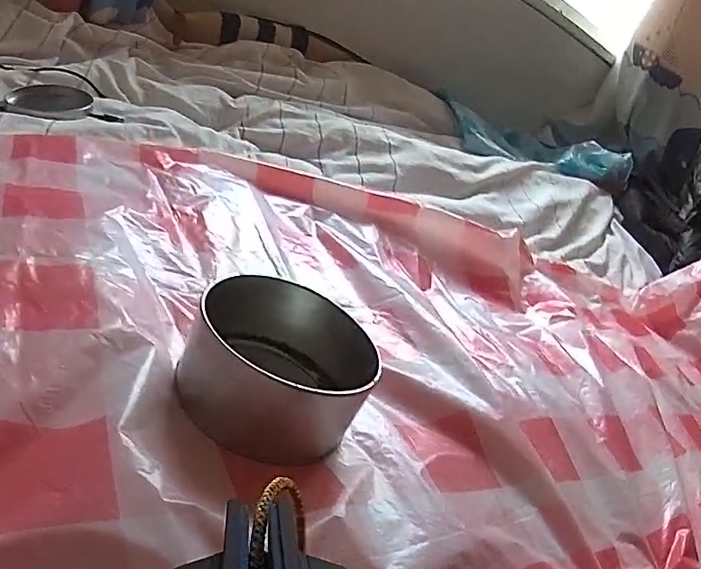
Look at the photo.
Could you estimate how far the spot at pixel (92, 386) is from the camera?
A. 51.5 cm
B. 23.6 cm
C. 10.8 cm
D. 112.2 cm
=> B
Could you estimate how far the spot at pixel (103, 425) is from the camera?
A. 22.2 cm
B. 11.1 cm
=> A
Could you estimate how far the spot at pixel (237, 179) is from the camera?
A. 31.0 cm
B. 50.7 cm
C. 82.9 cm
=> B
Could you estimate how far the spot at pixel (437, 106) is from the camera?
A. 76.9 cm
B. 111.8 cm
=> B
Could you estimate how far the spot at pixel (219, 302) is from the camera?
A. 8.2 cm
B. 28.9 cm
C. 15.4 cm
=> B
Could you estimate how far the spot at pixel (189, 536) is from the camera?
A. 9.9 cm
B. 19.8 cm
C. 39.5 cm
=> B
